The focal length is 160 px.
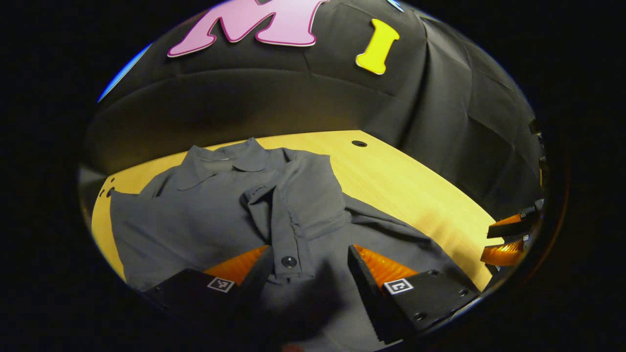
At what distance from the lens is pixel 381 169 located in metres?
0.359

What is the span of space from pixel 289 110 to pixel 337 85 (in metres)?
0.174

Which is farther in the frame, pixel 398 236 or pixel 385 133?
pixel 385 133

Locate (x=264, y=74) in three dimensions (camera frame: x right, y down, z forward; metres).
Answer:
(-0.115, -0.289, 0.283)

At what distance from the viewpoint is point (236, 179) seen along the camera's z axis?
0.267 metres

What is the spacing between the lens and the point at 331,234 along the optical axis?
192mm

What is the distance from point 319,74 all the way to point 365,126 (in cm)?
35.3

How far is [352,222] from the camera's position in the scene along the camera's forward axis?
0.208 m

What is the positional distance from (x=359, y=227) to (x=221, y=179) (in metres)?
0.258

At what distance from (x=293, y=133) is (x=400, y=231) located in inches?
17.16

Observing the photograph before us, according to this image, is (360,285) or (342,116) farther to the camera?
(342,116)

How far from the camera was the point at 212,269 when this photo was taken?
7.7 cm

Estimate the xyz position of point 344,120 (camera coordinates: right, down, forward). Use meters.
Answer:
(0.120, -0.251, 0.535)

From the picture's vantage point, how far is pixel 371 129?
0.622 meters

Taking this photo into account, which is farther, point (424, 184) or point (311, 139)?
point (311, 139)

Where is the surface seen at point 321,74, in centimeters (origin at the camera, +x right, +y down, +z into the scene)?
(2.6, -33.4, 34.1)

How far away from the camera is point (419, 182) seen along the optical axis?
32.4 centimetres

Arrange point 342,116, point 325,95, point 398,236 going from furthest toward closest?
point 342,116 → point 325,95 → point 398,236

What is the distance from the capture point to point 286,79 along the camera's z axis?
1.052 ft

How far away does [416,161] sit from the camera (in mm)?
428

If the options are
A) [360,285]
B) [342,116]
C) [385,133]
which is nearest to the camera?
[360,285]

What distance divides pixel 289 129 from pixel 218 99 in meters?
0.244

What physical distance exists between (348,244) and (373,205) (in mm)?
101
